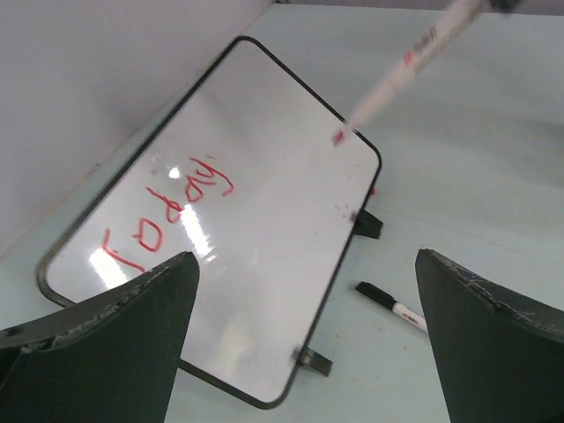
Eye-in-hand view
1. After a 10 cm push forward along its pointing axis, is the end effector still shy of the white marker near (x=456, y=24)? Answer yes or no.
No
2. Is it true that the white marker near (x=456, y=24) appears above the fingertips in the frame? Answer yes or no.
Yes
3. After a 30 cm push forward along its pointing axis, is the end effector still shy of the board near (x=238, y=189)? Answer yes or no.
No
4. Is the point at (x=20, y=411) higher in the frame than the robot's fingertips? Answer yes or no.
No
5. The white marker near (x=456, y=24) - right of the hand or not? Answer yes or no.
Yes
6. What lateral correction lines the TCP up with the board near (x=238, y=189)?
Left by 0.06 m
